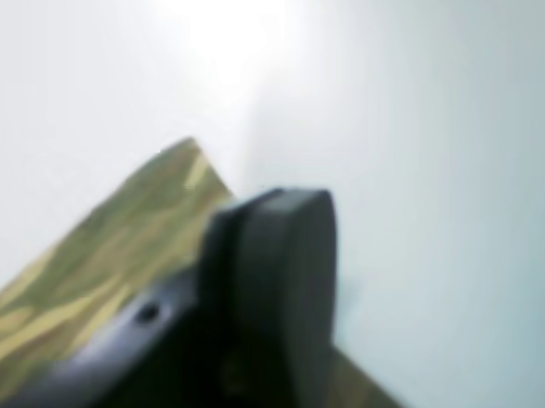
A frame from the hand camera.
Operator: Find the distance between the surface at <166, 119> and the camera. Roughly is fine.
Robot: approx. 0.32 metres
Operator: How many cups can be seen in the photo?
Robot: There are no cups in the photo.
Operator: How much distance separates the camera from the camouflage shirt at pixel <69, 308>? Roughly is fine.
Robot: approx. 0.26 metres
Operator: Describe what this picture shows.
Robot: A blurry close-up shows a dark gripper part in front of camouflage-patterned cloth, against a pale, plain background.
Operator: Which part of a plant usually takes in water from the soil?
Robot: The roots
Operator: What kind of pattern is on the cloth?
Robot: A green and tan camouflage pattern
